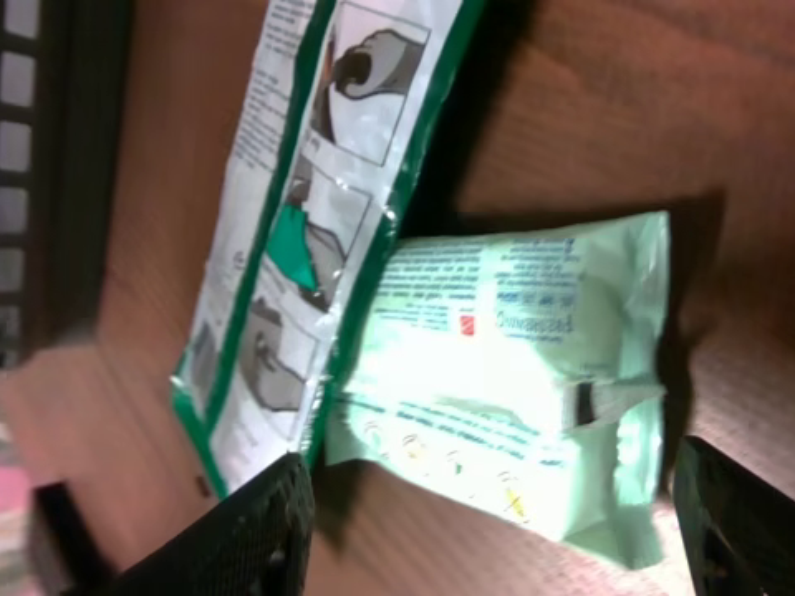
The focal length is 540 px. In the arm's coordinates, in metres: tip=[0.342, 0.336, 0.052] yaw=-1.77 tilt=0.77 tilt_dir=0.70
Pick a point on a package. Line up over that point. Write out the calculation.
Package: pixel (501, 403)
Going straight down, the gripper lands at: (569, 452)
Offset right in the picture ≈ -0.020 m
Offset up in the picture ≈ 0.009 m
Picture right, in the arm's axes = (cos(yaw), sin(yaw)) = (cos(-1.77), sin(-1.77)) = (-0.198, -0.980)
Picture up, in the arm's axes = (-sin(yaw), cos(yaw)) = (0.980, -0.198)
Move = offset right × picture right + offset up × picture up = -0.020 × (-0.198, -0.980) + 0.009 × (0.980, -0.198) = (0.013, 0.018) m
Target = tip + move = (0.342, 0.336) + (0.013, 0.018) = (0.355, 0.354) m
Distance to move = √(0.013² + 0.018²) = 0.022 m
Lined up to begin with (within 0.02 m)? 0.022 ≥ 0.02, so no
